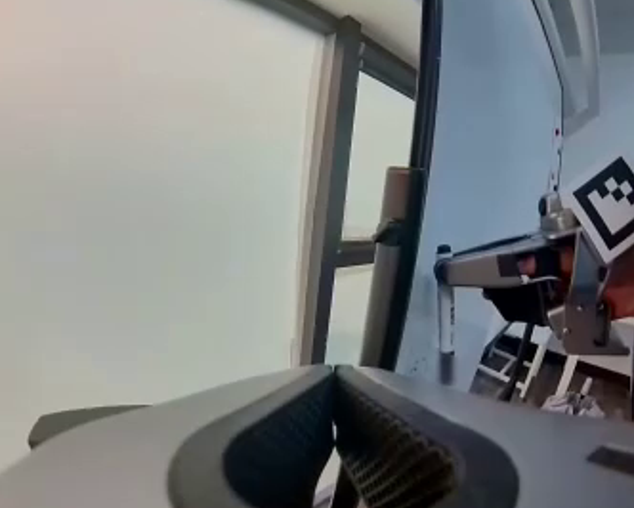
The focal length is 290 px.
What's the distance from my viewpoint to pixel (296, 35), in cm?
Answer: About 84.0cm
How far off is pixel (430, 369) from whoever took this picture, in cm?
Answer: About 32.5cm
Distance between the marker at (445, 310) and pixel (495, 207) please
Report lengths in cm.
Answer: About 24.6cm
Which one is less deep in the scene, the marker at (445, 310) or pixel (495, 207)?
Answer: The marker at (445, 310)
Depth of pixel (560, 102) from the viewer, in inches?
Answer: About 33.7in
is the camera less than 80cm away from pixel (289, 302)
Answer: Nope
